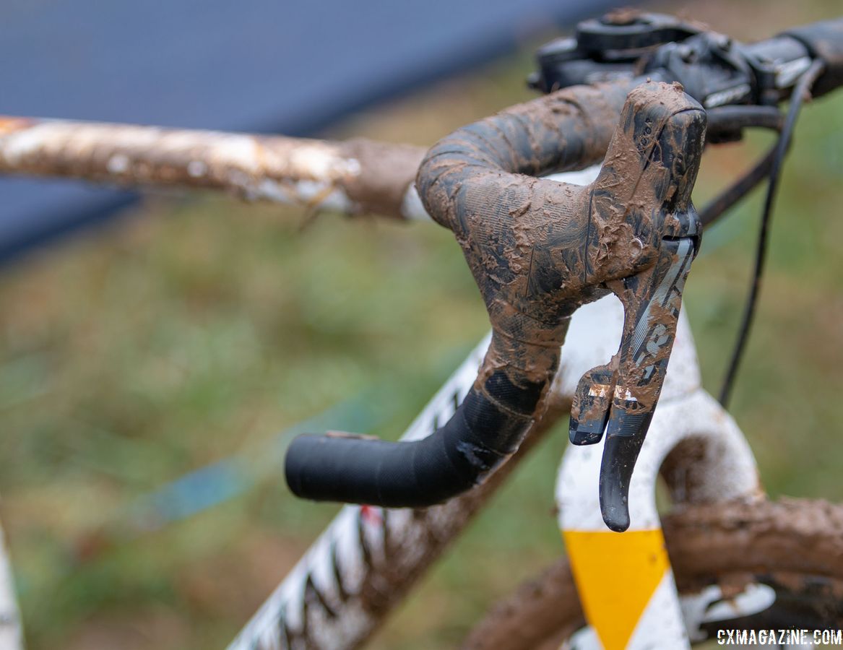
how far away is the black cable at (766, 224) from the camera in this shot
A rough figure will do. Tell me briefly.
=> The depth is 799 millimetres.
In the real world, how wide is the black cable at (766, 224)? A rough figure will do. Tell me briefly.
=> My estimate is 4 millimetres.
Need the brake lever's length. A rough figure will do. Tell me briefly.
=> Probably 153 millimetres.
What depth would a depth sensor at the camera report for the bicycle handlebar? A rough figure will do. Tell me briefly.
=> That's 581 millimetres.
What distance separates the brake lever from the camera? A rough figure will do. Tell me briefly.
=> That's 557 millimetres.
